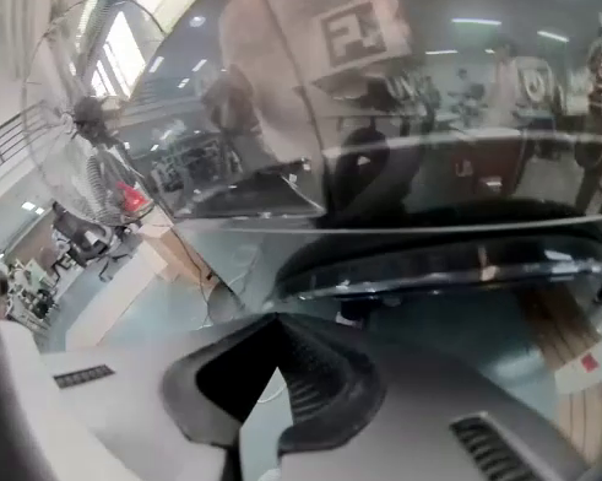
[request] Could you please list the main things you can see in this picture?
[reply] I can see a large shiny dark curved surface, an office chair, a cardboard-coloured box, a red item and parts of the gripper.
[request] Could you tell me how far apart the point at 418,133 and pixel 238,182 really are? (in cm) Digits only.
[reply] 9.6
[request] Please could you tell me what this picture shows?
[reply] It shows a wide-angle view from above a gripper in an indoor workspace, with a large glossy dark surface reflecting the room and a chair off to the left.
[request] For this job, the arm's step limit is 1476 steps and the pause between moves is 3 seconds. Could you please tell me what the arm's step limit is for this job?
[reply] 1476 steps
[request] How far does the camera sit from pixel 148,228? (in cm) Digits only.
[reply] 96.0
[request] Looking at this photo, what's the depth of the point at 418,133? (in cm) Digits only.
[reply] 5.7
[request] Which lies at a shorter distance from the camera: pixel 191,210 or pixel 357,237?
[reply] pixel 357,237
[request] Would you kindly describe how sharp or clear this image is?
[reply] The image is rather soft and hazy, with wide-angle distortion and bright light at the upper left.
